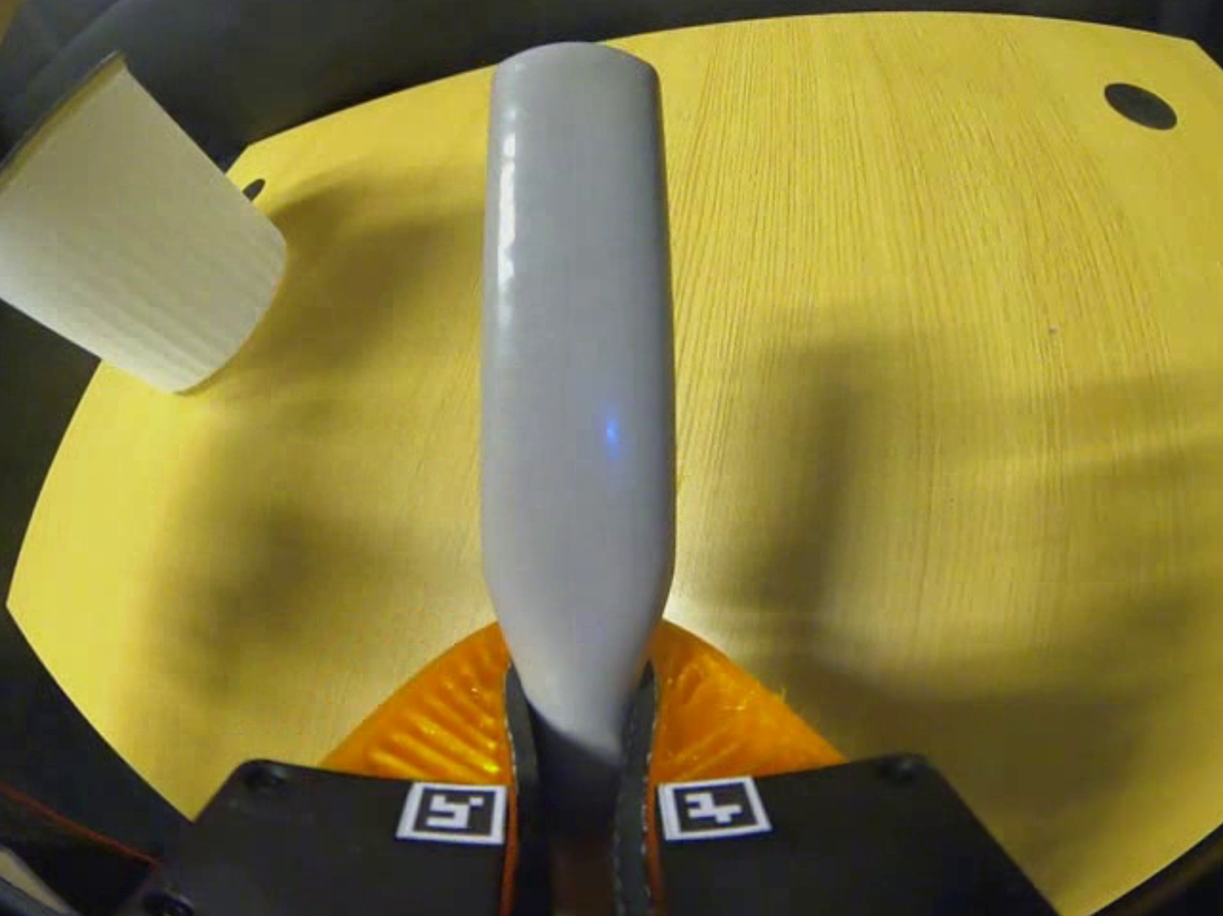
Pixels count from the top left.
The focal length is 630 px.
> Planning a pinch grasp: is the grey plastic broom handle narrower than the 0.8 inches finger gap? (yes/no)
No.
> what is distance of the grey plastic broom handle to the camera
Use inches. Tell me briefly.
It's 4 inches away.
